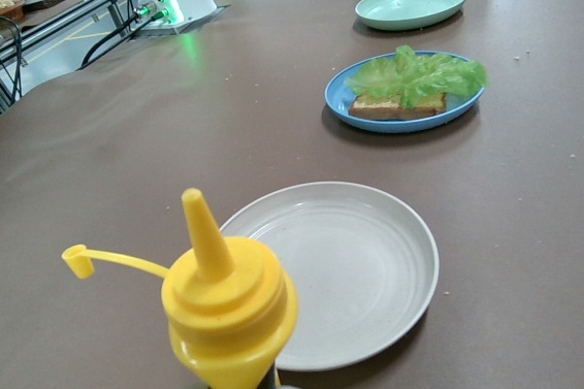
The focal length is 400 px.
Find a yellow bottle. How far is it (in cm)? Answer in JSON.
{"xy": [228, 292], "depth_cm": 11.5}
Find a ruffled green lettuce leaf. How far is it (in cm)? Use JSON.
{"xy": [408, 74], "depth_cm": 50.3}
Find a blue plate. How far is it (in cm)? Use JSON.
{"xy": [338, 95], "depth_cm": 55.0}
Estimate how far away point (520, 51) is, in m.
0.571
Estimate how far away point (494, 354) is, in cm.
27.0
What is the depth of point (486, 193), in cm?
38.0
